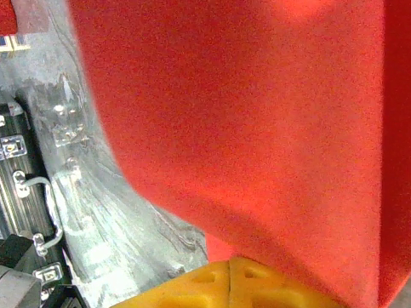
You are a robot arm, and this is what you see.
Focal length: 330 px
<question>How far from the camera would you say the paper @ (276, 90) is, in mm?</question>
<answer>65 mm</answer>
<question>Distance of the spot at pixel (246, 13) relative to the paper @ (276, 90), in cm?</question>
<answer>1.7 cm</answer>
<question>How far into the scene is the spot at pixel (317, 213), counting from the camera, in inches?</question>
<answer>2.5 in</answer>
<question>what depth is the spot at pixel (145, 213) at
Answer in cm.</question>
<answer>15.8 cm</answer>
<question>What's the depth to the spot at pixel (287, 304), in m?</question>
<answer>0.071 m</answer>
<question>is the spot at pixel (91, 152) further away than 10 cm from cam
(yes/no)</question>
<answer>yes</answer>
